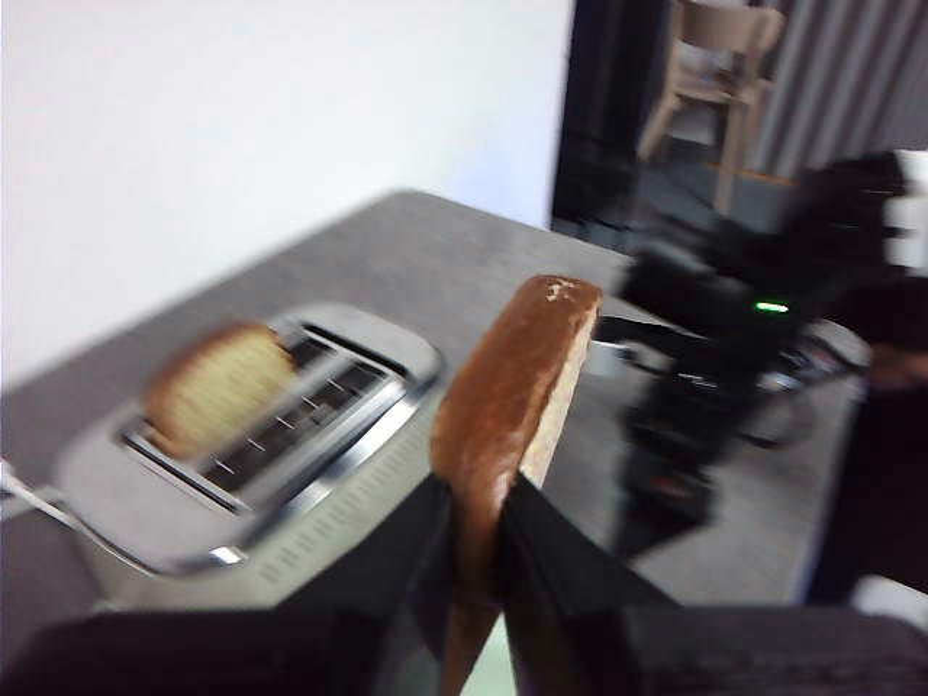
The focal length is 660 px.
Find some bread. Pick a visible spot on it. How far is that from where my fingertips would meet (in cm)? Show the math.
Where the fingertips would meet: at (473, 481), depth ≈ 13.3 cm
Bread: at (226, 377), depth ≈ 44.1 cm
Forward = object depth - fingertip depth = 44.1 - 13.3 = 30.8 cm
Right of the fingertips ≈ -16.5 cm
Down from the fingertips ≈ -0.7 cm
Total distance = √(forward² + right² + down²) = √(30.8² + (-16.5)² + (-0.7)²) = 34.9 cm
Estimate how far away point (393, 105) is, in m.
1.114
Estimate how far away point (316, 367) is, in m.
0.487
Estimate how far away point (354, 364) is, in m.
0.490
